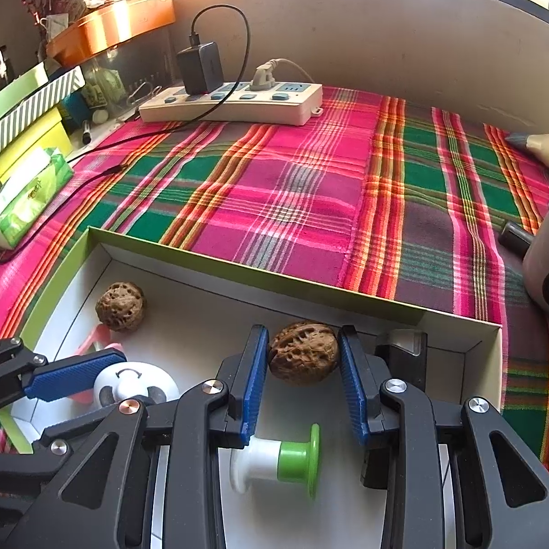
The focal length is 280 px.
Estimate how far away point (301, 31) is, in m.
0.335
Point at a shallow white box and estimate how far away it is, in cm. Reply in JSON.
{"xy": [230, 272], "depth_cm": 12.7}
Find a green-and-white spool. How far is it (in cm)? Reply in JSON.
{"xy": [280, 463], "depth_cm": 8.2}
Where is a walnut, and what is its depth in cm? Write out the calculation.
Location: (303, 357)
Endpoints: (303, 320), (303, 383)
Size in the image = 383 - 320 = 63 px
Actual size ~ 2.5 cm
Depth = focal length * actual size / size in the image = 280 * 2.5 / 63 = 11.1 cm
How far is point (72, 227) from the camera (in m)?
0.201
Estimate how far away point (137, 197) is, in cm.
21.6
